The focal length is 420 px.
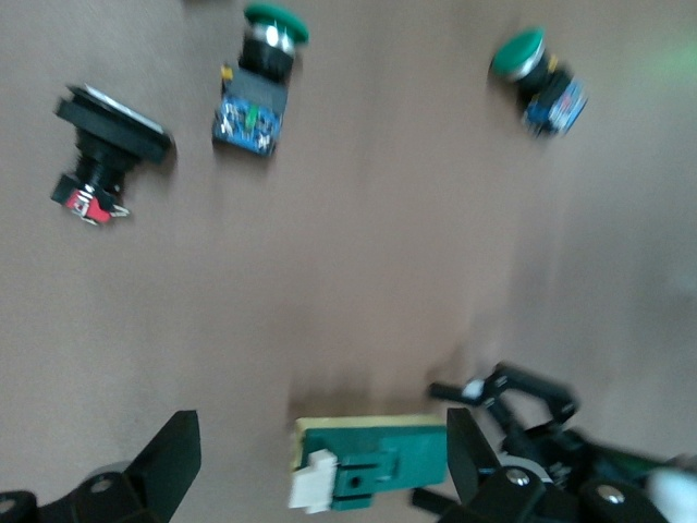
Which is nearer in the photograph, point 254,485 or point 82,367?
point 82,367

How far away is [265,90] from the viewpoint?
0.769 feet

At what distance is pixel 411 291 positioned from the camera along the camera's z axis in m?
0.330

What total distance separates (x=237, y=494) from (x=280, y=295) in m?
0.147

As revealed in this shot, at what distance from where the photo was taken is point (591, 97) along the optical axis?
37.3 cm

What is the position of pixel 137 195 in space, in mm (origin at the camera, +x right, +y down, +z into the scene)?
(-125, -40, 245)

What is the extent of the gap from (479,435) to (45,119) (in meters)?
0.259

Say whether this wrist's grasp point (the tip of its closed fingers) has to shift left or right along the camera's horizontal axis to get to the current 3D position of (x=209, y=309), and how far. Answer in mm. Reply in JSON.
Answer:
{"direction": "left", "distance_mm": 81}

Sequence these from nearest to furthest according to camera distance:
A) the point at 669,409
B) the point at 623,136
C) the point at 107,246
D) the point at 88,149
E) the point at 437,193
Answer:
1. the point at 88,149
2. the point at 107,246
3. the point at 437,193
4. the point at 623,136
5. the point at 669,409

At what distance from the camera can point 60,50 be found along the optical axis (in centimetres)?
22.1

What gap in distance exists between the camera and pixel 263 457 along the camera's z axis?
0.302 m

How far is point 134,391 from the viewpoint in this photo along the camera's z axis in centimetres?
26.2

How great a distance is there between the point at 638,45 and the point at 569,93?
139 millimetres

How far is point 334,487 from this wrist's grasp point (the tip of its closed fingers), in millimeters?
138

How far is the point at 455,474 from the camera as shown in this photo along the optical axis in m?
0.135

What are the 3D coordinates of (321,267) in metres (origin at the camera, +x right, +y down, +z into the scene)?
(-0.021, 0.003, 0.298)

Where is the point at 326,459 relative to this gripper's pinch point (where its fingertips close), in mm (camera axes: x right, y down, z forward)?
(-5, 63, 99)

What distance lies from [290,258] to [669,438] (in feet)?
1.720

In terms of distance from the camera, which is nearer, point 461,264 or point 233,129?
point 233,129

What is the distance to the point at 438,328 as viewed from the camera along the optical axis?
34.6 centimetres

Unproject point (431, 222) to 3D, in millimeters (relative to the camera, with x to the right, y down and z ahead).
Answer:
(63, -31, 328)

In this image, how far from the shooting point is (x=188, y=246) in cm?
26.1

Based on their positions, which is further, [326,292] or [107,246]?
[326,292]

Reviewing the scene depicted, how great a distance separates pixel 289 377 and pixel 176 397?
0.075 meters

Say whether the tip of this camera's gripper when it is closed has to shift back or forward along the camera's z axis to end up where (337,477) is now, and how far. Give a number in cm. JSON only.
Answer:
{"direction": "forward", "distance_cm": 10.8}

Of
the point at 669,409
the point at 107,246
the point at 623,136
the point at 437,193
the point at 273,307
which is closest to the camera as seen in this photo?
the point at 107,246

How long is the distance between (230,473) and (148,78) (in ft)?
0.855
